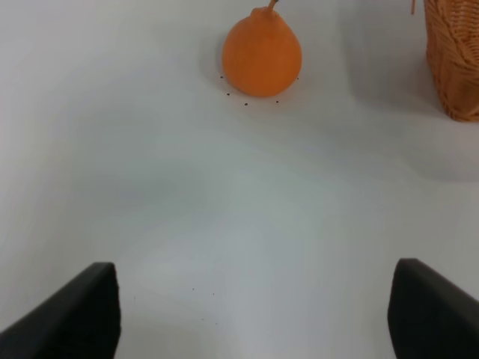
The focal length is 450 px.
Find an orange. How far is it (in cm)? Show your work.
Position in the image: (262, 54)
Endpoints: (241, 20), (279, 93)
Apparent size = sqrt((279 - 241)**2 + (93 - 20)**2) = 82 px
True size ~ 8.3 cm
Depth = focal length * true size / apparent size = 450 * 8.3 / 82 = 45.5 cm
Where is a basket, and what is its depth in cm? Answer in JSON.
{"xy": [453, 60], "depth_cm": 42.4}
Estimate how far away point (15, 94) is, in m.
0.490
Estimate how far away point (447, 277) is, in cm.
38.6
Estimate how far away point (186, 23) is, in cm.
55.3
